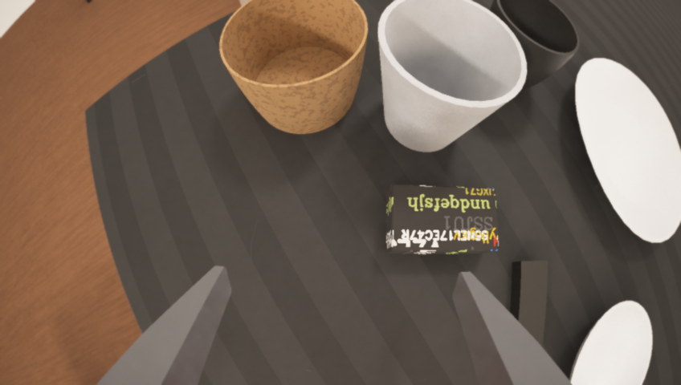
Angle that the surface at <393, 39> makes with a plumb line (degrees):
9
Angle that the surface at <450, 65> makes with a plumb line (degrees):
8
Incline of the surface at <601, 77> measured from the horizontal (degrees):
33
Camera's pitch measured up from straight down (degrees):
14
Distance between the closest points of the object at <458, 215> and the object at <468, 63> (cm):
2.6
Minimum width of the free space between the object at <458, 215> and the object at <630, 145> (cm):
9.1
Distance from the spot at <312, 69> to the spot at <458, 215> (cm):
13.8
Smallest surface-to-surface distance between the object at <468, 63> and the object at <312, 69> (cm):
0.8
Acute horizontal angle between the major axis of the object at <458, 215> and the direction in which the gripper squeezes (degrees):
1
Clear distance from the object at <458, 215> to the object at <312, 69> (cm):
5.5
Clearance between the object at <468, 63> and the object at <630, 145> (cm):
9.1
